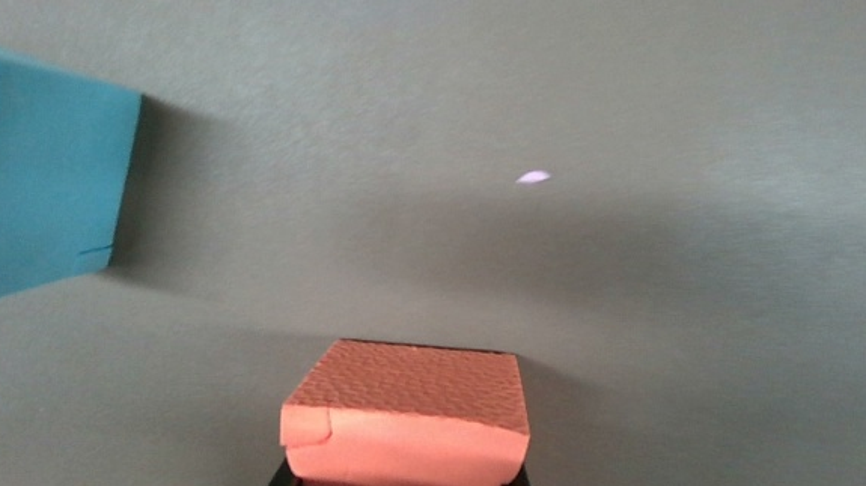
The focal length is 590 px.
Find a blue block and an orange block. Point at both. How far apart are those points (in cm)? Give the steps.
Blue block: at (41, 133), depth ≈ 14.6 cm
Orange block: at (402, 435), depth ≈ 13.5 cm
Difference in the image plane ≈ 11.8 cm
Depth difference = 14.6 - 13.5 = 1.1 cm
Total distance = √(difference in the image plane² + depth difference²) = √(11.8² + 1.1²) = 11.9 cm
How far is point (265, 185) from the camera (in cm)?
18.9
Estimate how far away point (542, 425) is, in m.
0.200
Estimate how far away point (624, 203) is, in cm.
18.5
